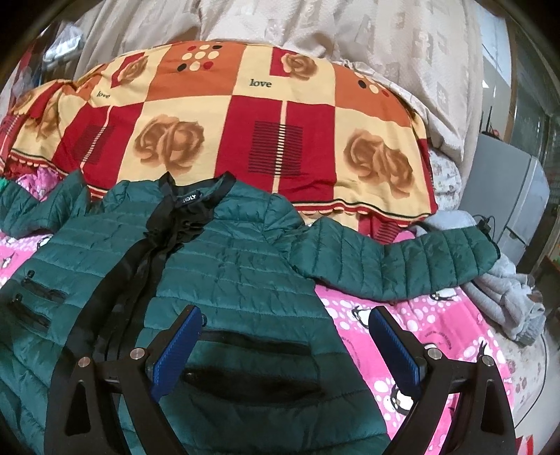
[INFO] the spot at [225, 226] depth (cm): 39.9
[INFO] closer: the spot at [313, 414] or the spot at [442, 114]: spot at [313, 414]
[INFO] estimated 3D distance, the spot at [107, 227] to the spot at [225, 226] (cm): 22.2
[INFO] the spot at [438, 180]/the spot at [107, 227] closer to camera: spot at [107, 227]
[INFO] spatial distance the spot at [313, 414] to the spot at [381, 82] (cm): 82.0
[INFO] the spot at [438, 180] / the spot at [442, 114] distance (cm): 27.7
[INFO] the spot at [144, 106] camera range (cm): 41.2
